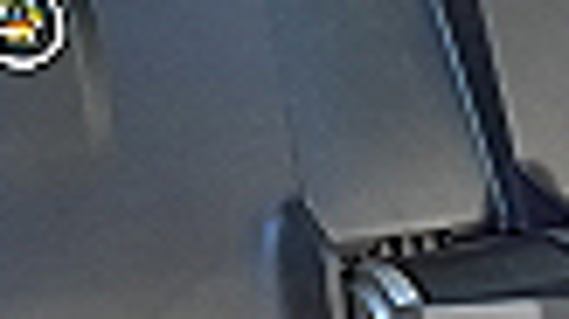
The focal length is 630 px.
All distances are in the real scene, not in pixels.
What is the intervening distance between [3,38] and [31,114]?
2.03 inches

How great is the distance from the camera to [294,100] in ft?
1.65

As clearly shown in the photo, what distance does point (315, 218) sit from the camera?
44.1 centimetres

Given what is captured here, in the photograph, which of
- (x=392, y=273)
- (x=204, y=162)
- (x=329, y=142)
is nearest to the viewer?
(x=392, y=273)

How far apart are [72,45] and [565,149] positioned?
1.295 feet

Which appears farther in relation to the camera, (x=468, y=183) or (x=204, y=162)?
(x=468, y=183)

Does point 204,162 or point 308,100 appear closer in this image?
point 204,162

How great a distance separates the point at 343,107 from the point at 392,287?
7.60 inches

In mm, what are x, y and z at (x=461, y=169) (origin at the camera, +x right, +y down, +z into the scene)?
(148, 9, 528)

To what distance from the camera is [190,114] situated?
43.9 centimetres

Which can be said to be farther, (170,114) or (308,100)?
(308,100)

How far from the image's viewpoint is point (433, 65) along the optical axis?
558 millimetres

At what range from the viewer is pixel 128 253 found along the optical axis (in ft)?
1.32

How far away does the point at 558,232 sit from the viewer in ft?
1.53

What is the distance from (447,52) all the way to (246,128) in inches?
8.72

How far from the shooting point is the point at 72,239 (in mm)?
397

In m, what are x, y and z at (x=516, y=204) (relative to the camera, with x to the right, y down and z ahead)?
(0.189, 0.037, 0.510)

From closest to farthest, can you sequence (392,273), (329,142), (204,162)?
1. (392,273)
2. (204,162)
3. (329,142)

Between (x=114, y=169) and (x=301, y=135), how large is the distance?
0.487 ft

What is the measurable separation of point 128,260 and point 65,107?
10.9 centimetres

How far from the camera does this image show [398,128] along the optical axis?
52.4 cm

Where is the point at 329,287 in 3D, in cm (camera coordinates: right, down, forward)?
(2.8, 8.0, 38.9)

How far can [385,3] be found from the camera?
0.57 metres
